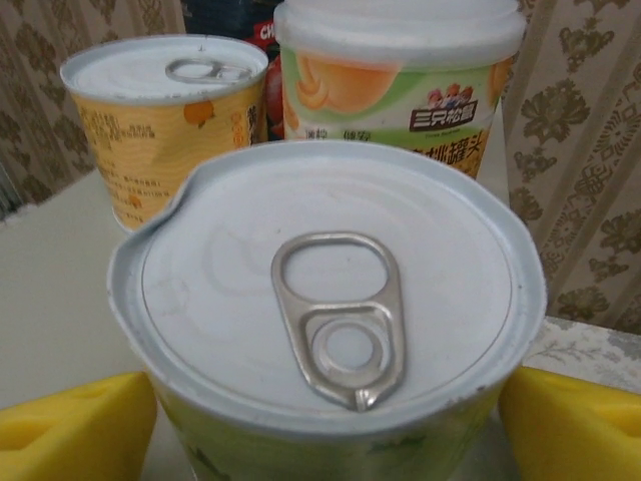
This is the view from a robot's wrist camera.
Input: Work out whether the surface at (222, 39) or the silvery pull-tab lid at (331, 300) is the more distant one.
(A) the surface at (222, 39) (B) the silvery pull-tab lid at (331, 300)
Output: (A)
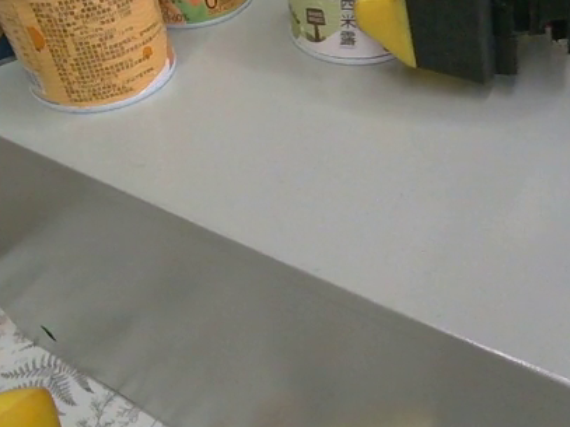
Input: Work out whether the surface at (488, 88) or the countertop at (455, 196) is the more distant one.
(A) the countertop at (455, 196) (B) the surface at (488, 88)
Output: (B)
